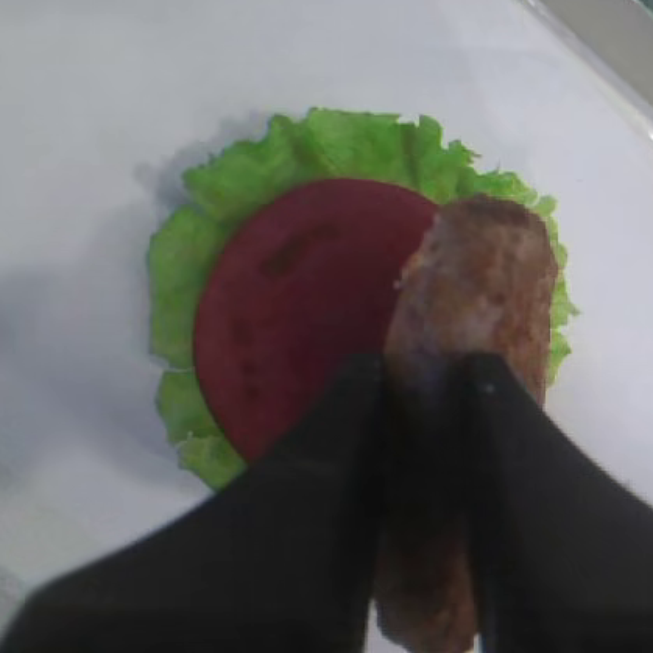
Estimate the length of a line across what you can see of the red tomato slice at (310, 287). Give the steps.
True span ≈ 7.4 cm
Opposite edges: (199, 384), (417, 195)
Span in pixels = √((417 - 199)² + (384 - 195)²) = 289 px
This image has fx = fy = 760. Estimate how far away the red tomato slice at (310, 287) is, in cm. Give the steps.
Distance = focal length · true span / span in pixels = 760 · 7.4 / 289 = 19.5 cm
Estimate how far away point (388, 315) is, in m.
0.202
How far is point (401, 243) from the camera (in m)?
0.203
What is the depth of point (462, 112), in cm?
23.9
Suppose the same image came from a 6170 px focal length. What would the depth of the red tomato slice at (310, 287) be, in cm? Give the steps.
Distance = focal length · true span / span in pixels = 6170 · 7.4 / 289 = 158.0 cm
